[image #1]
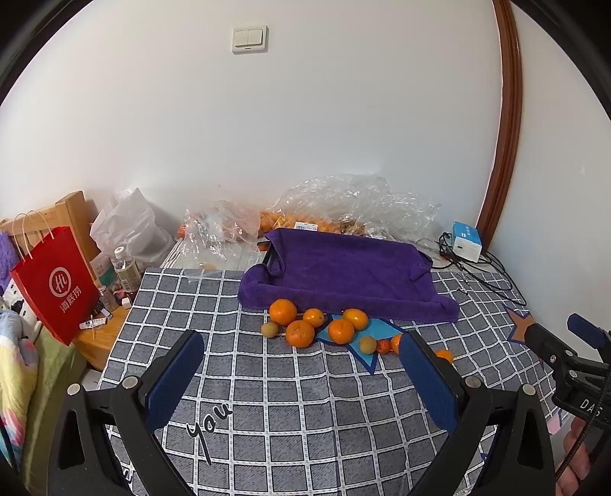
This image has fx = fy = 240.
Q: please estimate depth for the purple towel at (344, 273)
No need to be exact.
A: ~46cm.
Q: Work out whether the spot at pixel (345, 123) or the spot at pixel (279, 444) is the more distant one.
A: The spot at pixel (345, 123).
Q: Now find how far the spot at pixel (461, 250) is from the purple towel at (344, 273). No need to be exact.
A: ~38cm.
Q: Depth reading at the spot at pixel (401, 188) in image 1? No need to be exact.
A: ~61cm.
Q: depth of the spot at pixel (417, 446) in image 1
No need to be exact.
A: ~20cm.
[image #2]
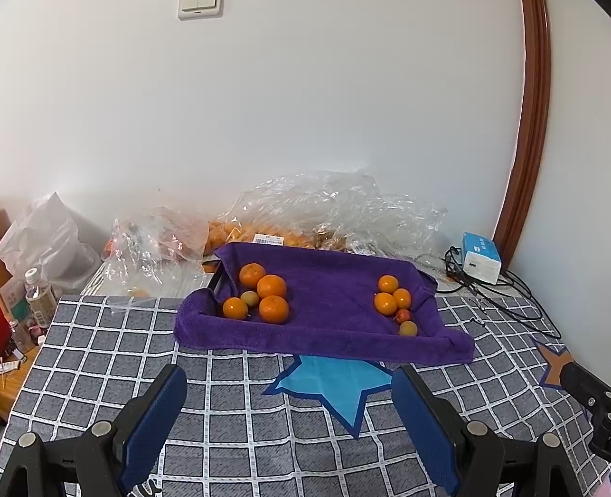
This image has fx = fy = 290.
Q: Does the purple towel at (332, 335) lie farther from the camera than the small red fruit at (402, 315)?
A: No.
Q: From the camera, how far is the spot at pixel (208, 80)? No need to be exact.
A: ~49cm.
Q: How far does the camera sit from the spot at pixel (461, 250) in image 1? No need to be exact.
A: ~55cm.
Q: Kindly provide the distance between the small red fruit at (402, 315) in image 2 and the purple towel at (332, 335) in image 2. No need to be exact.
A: ~13cm.
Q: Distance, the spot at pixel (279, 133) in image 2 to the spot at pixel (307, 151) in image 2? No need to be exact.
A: ~7cm.
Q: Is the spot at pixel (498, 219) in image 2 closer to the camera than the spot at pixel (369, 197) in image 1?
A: No.
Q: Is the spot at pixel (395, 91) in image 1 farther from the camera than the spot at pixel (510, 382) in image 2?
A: Yes.
